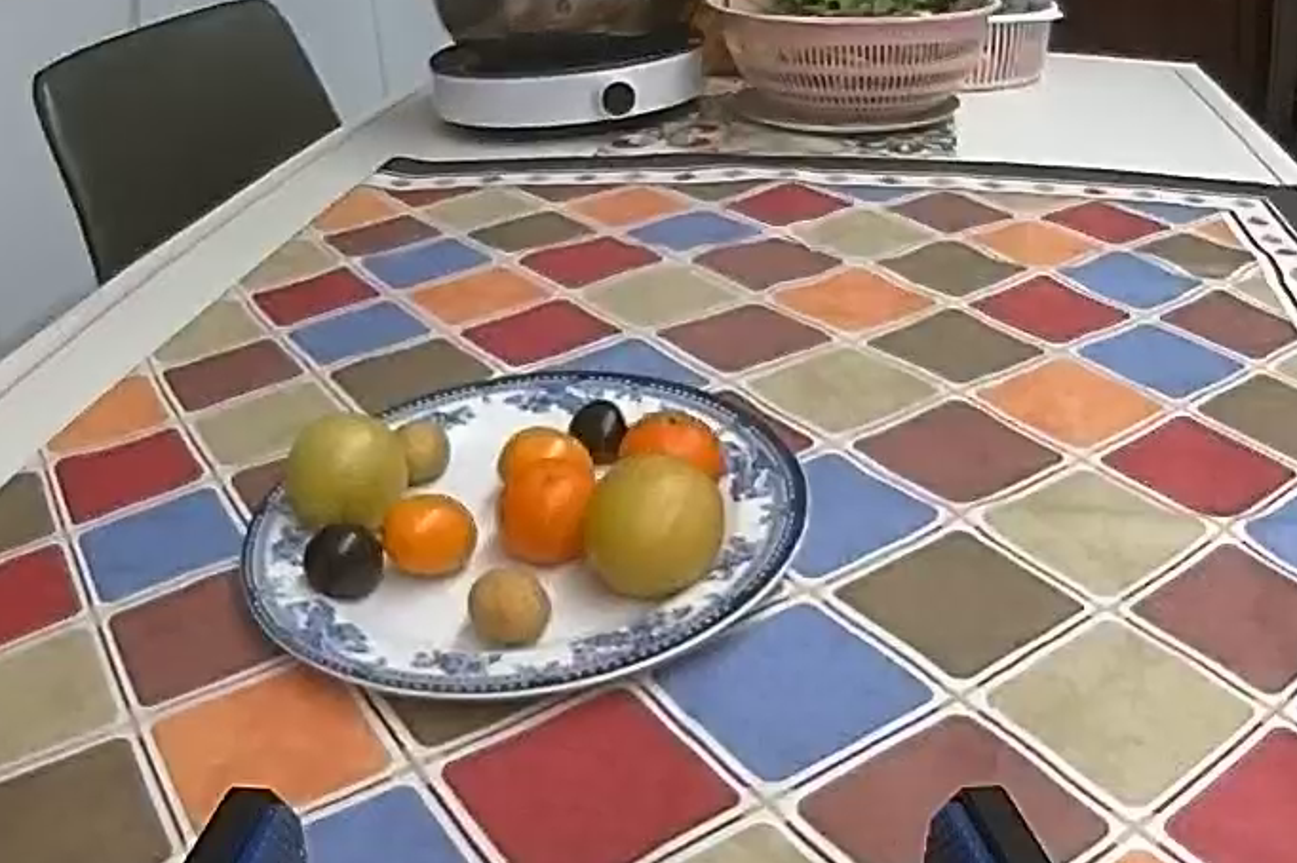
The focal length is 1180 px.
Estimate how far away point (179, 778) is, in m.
0.356
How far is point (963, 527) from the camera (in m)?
0.440
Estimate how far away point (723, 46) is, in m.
1.025
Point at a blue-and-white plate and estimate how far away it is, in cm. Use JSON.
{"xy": [411, 643], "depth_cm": 39.7}
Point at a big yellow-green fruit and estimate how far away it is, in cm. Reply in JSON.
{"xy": [655, 523], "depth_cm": 39.3}
